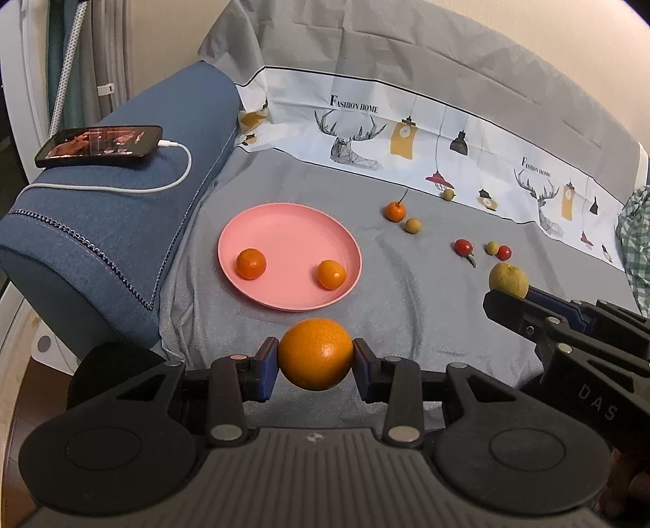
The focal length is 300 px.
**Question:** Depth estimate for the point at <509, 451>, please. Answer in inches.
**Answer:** 1.8 inches

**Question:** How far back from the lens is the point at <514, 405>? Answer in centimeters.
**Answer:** 6.3 centimeters

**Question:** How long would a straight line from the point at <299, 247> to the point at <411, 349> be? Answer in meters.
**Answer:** 0.217 meters

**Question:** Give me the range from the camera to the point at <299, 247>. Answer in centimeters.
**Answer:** 45.0 centimeters

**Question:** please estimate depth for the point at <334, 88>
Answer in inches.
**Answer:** 26.0 inches

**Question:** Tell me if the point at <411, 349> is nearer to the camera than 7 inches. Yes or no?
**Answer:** no

